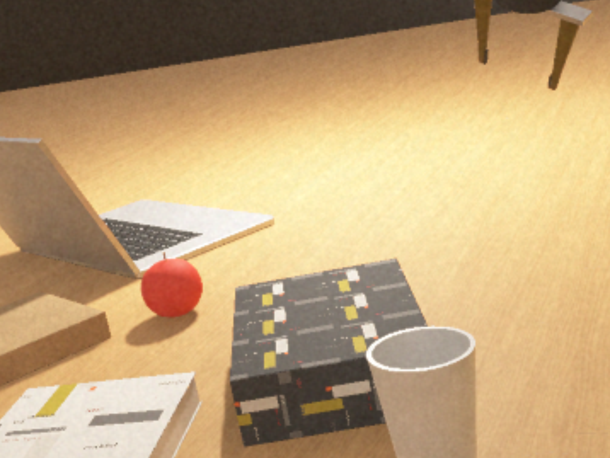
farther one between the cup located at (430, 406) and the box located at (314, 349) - the box
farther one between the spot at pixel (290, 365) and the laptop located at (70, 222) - the laptop located at (70, 222)
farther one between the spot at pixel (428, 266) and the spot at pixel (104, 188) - the spot at pixel (104, 188)
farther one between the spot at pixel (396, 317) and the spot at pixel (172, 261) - the spot at pixel (172, 261)
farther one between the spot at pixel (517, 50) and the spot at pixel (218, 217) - the spot at pixel (517, 50)
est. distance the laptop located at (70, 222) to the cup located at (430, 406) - 0.74 m
